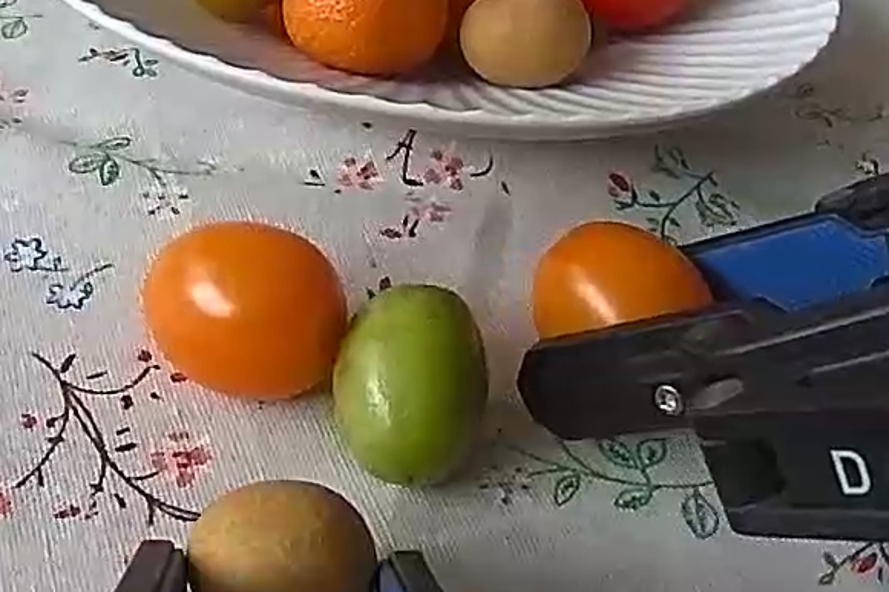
**If every pixel's y is replaced by the image height minus y, which side of the green fruit near (410, 378) does the orange tomato-like fruit near (239, 302) land on, right or left?**
left

**Claim one: the orange tomato-like fruit near (239, 302) sits left of the green fruit near (410, 378). Claim two: the orange tomato-like fruit near (239, 302) sits right of the green fruit near (410, 378). Which claim is true, the first claim or the second claim?**
the first claim

